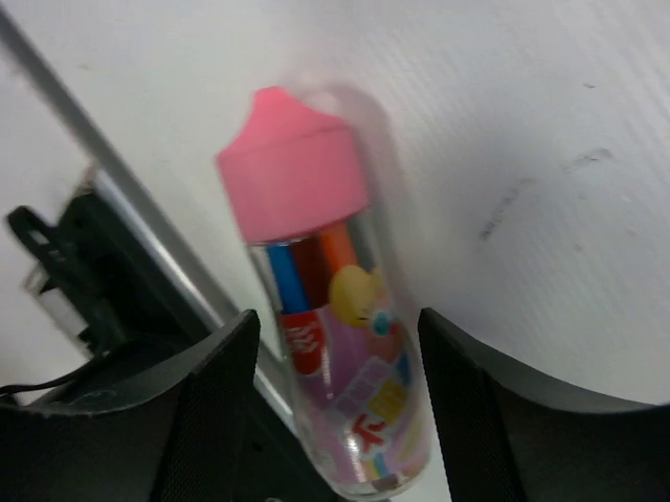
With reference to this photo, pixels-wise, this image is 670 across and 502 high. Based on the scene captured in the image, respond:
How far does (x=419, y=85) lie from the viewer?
11.9cm

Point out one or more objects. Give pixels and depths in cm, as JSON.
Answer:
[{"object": "pink tube", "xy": [304, 178], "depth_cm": 10.6}]

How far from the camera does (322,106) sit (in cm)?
13.4

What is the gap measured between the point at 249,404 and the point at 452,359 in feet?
0.398

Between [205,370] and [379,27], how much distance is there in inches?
4.08

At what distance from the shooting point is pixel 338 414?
12.1cm

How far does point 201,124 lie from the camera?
0.156 meters

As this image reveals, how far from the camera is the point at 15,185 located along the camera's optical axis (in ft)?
0.704

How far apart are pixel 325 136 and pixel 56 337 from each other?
256 mm

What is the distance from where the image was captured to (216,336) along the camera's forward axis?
0.115m

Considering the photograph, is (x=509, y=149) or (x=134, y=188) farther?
(x=134, y=188)

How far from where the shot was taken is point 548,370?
0.453ft

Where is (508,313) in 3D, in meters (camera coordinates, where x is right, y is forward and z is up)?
(0.054, 0.136, -0.018)

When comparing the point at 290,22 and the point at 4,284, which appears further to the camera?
the point at 4,284

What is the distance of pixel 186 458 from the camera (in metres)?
0.081

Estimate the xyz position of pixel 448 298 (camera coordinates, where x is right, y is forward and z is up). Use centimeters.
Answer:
(3.6, 14.3, -1.4)

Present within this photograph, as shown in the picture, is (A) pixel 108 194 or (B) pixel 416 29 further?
(A) pixel 108 194

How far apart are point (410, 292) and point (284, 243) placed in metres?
0.057
